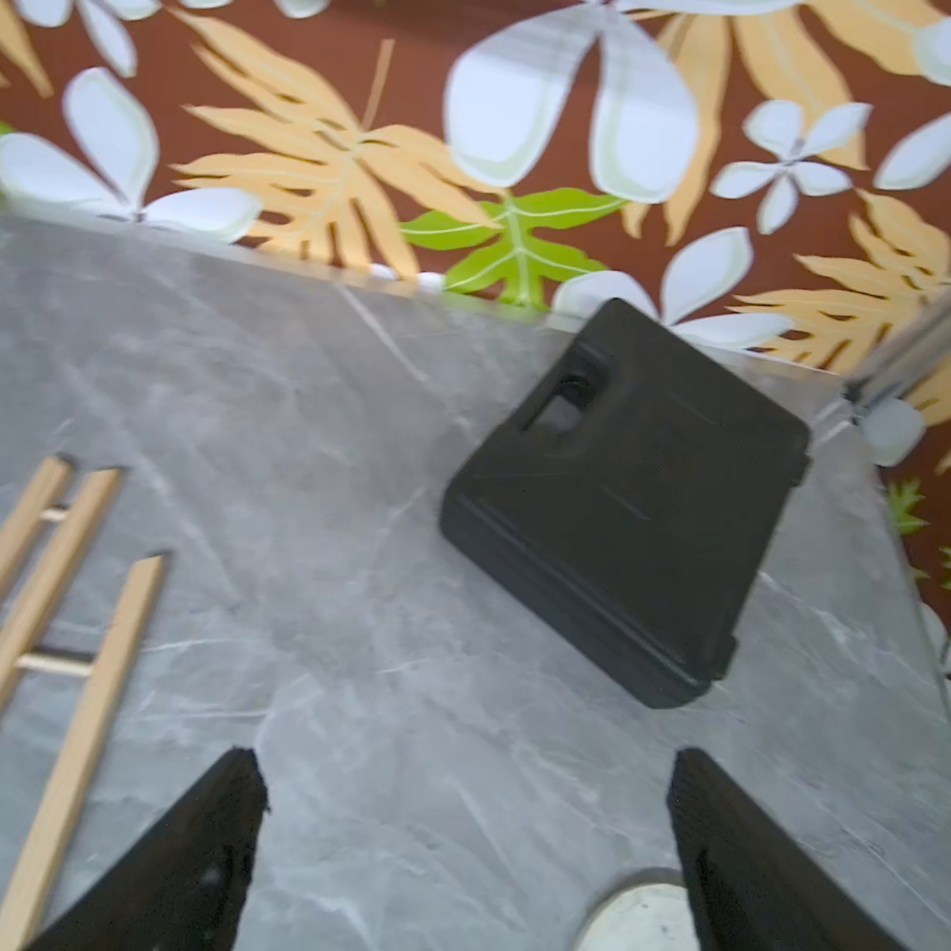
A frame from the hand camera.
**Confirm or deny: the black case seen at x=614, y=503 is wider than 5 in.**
yes

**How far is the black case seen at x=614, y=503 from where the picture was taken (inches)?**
13.3

